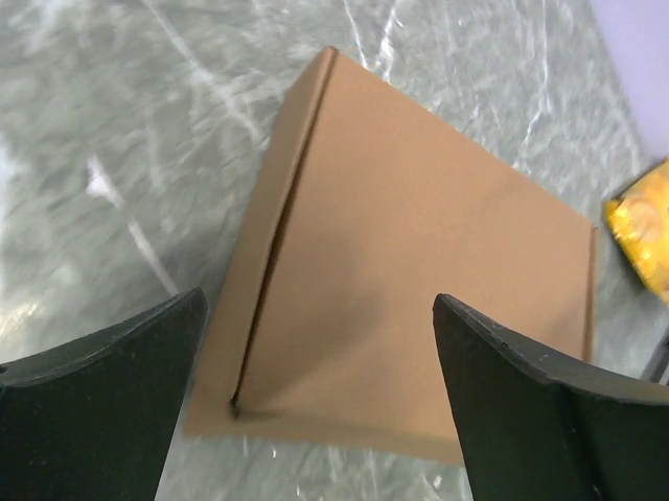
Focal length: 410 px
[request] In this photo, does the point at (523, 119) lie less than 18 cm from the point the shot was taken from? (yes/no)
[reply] No
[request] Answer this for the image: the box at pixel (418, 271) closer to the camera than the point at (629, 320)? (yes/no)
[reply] Yes
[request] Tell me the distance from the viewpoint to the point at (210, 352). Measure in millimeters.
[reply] 210 mm
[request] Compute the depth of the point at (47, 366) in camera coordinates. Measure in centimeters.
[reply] 7.9 cm
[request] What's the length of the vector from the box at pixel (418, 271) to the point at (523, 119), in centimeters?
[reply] 26.8 cm
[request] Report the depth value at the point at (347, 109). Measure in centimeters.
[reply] 21.2 cm
